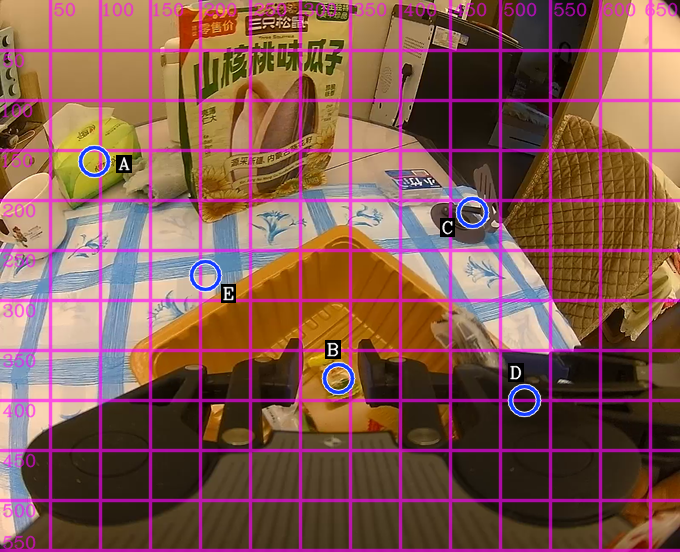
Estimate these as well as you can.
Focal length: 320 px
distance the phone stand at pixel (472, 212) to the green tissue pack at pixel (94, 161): 0.544 metres
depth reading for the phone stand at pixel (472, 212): 0.419 metres
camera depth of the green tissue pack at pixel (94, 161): 0.331 metres
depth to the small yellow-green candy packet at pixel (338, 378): 0.238 metres
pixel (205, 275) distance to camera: 0.306 metres
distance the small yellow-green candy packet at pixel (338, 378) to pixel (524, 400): 0.182 metres
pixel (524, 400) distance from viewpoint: 0.069 metres
